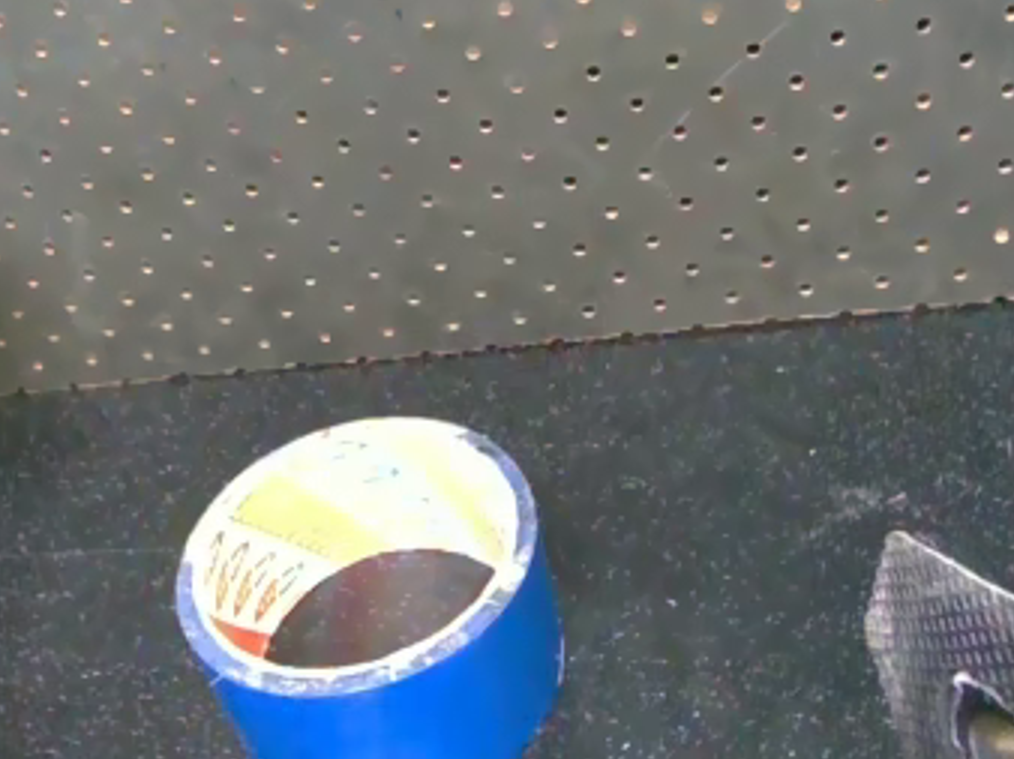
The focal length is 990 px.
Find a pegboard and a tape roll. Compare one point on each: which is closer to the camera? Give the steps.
Pegboard: at (616, 19), depth: about 31.8 cm
Tape roll: at (361, 592), depth: about 28.8 cm
Compare the depths: 28.8 < 31.8
Answer: tape roll
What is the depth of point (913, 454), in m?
0.295
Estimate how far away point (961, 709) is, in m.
0.083
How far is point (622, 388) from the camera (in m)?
0.348
